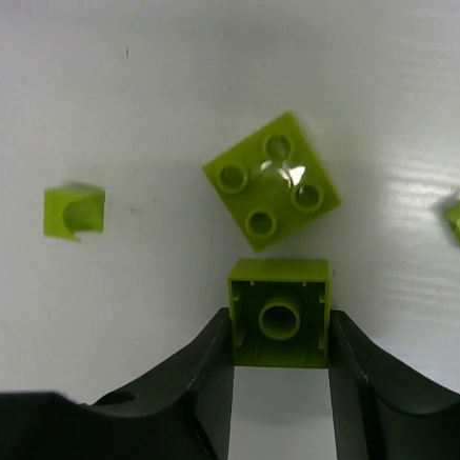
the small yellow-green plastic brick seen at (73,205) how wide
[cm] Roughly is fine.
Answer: 2
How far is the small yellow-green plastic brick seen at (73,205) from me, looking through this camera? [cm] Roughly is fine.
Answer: 14
